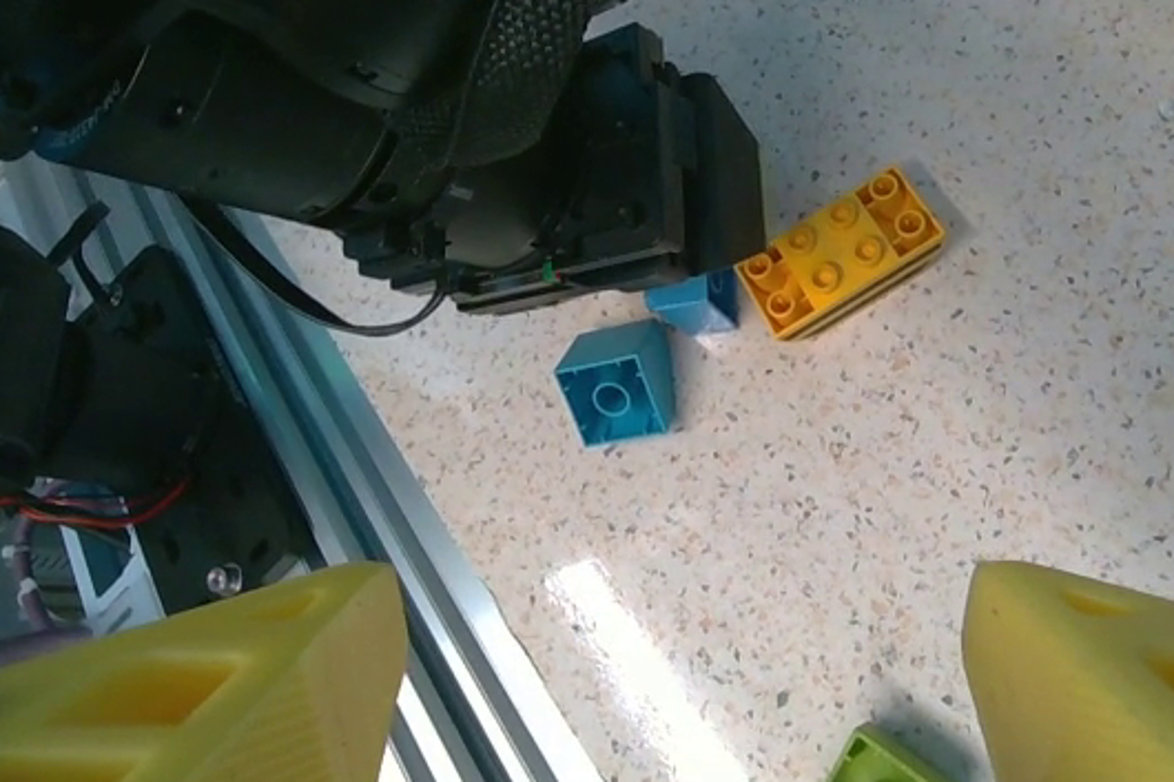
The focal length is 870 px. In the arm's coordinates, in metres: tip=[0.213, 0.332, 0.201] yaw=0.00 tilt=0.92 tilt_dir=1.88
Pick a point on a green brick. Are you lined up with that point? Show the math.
Green brick: pixel (876, 772)
Spot straight below the gripper: (920, 633)
Error right in the image ≈ -0.014 m
Error up in the image ≈ -0.035 m
Image right, in the arm's axes = (cos(yaw), sin(yaw)) = (cos(0.00), sin(0.00)) = (1.000, 0.000)
Image up, in the arm's axes = (-sin(yaw), cos(yaw)) = (0.000, 1.000)
Move = error right × image right + error up × image up = -0.014 × (1.000, 0.000) + (-0.035) × (0.000, 1.000) = (-0.014, -0.035) m
Goal = tip + move = (0.213, 0.332) + (-0.014, -0.035) = (0.199, 0.297) m
Distance to move = √((-0.014)² + (-0.035)²) = 0.038 m
Lined up (within 0.02 m)? 0.038 ≥ 0.02, so no
